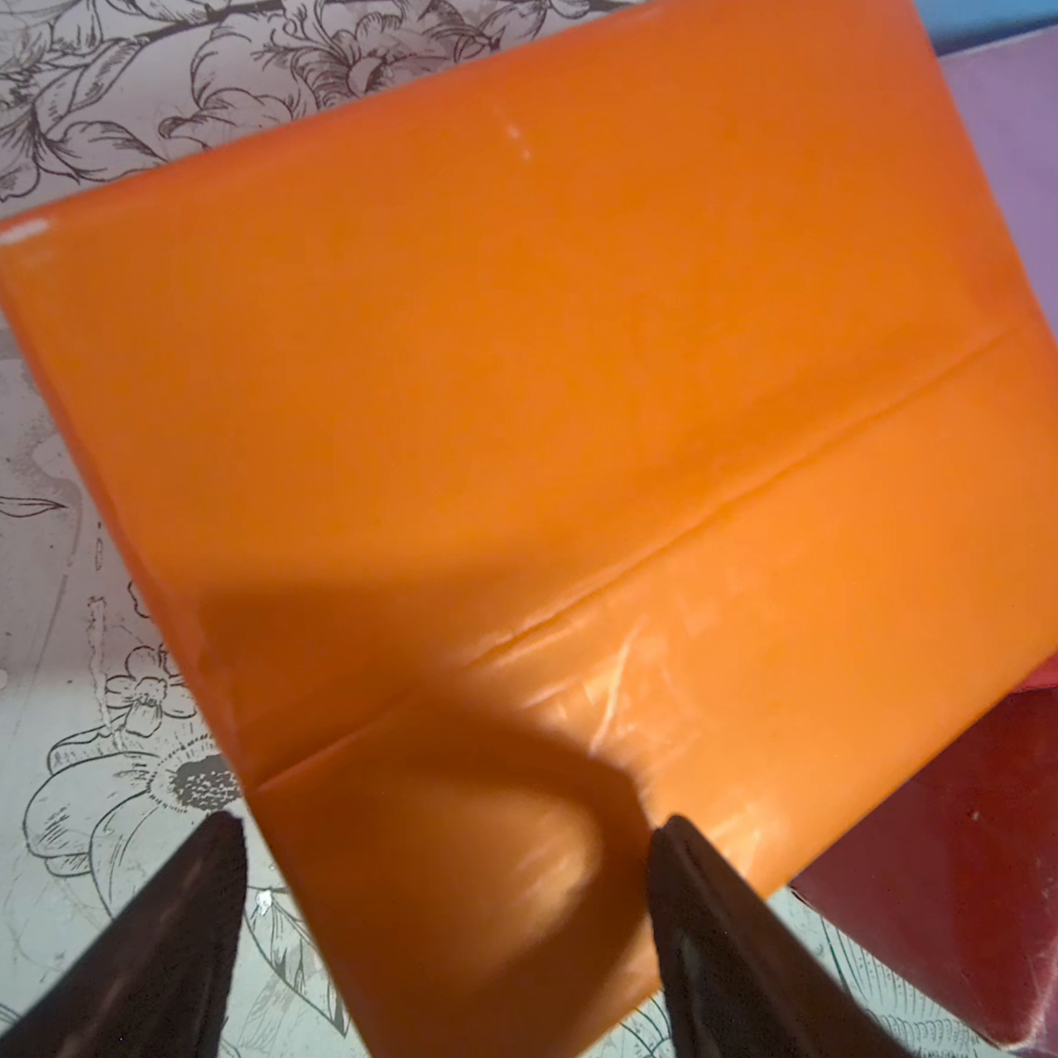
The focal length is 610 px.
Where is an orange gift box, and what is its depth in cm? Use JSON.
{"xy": [559, 391], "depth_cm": 9.5}
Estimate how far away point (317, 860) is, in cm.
8.2
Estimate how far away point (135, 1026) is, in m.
0.06
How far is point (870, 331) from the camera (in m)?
0.11
